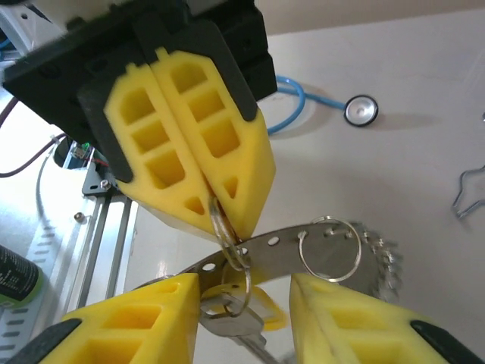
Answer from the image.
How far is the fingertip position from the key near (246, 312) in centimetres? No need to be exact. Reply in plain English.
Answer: 1 cm, roughly.
